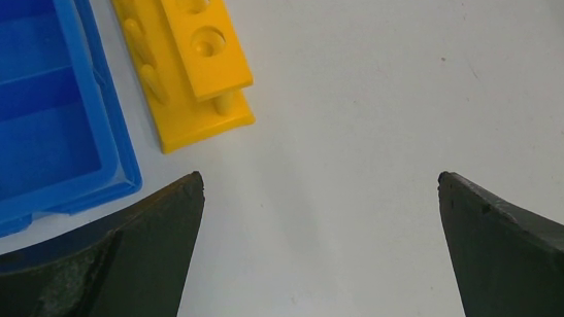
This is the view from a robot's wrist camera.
### aim check on the yellow holed plastic tube rack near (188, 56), tolerance 4 cm
True or false?
false

### Is the blue tray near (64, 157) left or right of the gripper, and by how much? In cm, please. Digits only. Positive means right.
-19.7

### Depth estimate for the blue tray, please. In cm, please. Digits only.
30.5

### Report the depth value at the yellow holed plastic tube rack. In cm, please. Digits only.
25.4

